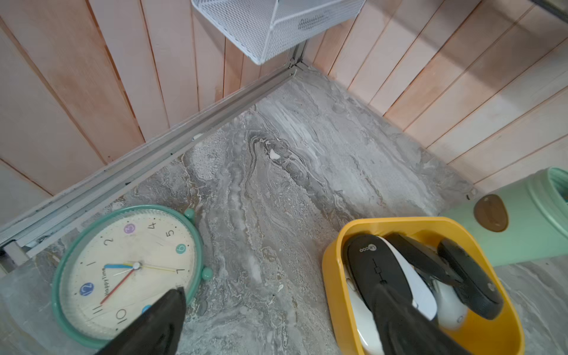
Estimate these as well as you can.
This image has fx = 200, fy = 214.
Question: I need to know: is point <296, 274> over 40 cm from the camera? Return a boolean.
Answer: False

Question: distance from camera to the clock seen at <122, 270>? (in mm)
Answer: 194 mm.

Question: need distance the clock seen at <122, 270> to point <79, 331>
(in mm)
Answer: 49 mm.

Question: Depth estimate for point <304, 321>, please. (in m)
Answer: 0.245 m.

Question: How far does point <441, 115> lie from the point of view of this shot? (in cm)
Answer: 45.2 cm.

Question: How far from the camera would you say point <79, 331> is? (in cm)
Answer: 16.7 cm.

